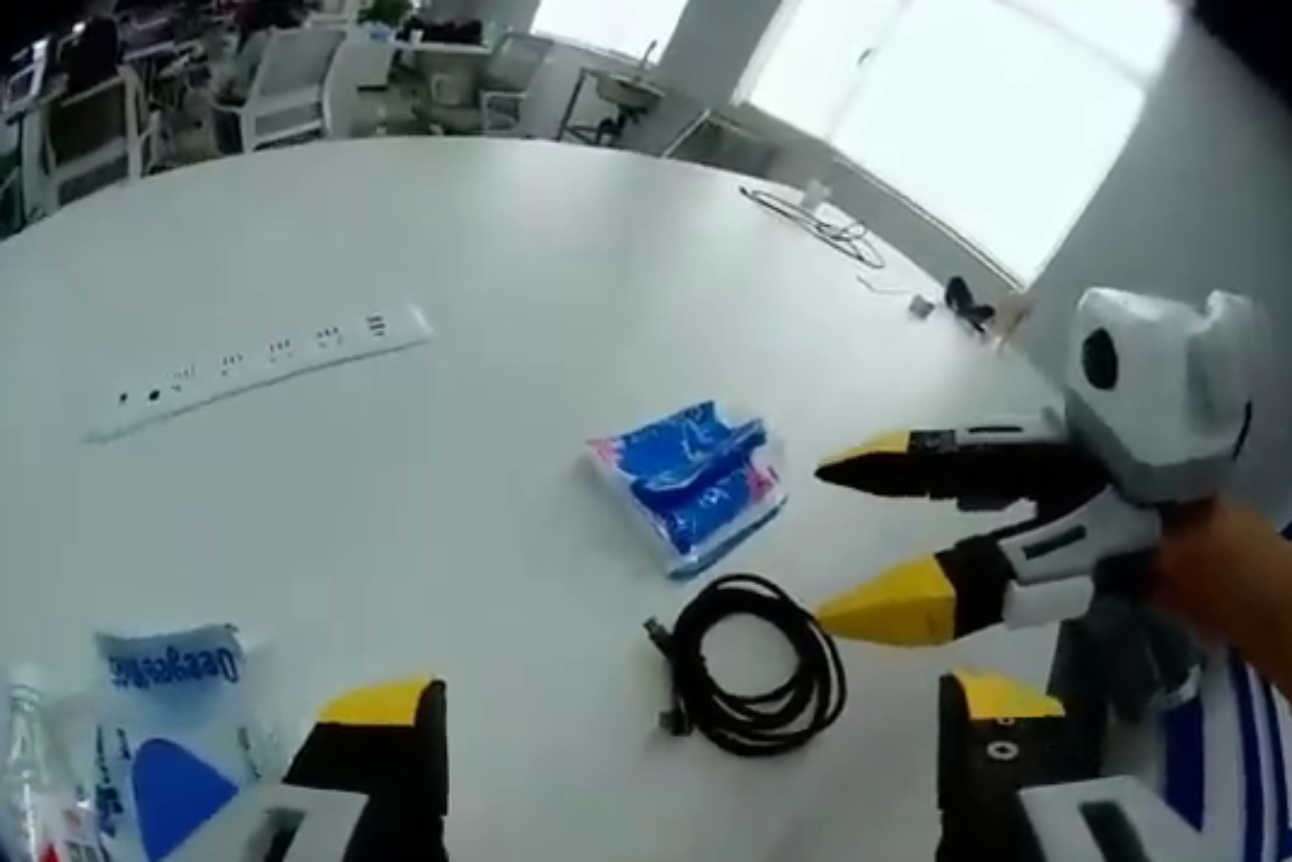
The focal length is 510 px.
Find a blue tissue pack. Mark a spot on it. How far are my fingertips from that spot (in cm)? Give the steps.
Where the fingertips would meet: pixel (683, 657), depth: about 12.4 cm
Blue tissue pack: pixel (696, 472), depth: about 32.8 cm
Ahead = object depth - fingertip depth = 32.8 - 12.4 = 20.4 cm
Right of the fingertips: about 0.5 cm
Down from the fingertips: about -4.3 cm
Distance = sqrt(ahead^2 + right^2 + down^2) = sqrt(20.4^2 + 0.5^2 + (-4.3)^2) = 20.9 cm
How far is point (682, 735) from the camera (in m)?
0.232
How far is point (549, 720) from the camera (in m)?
0.214
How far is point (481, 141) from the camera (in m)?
0.745
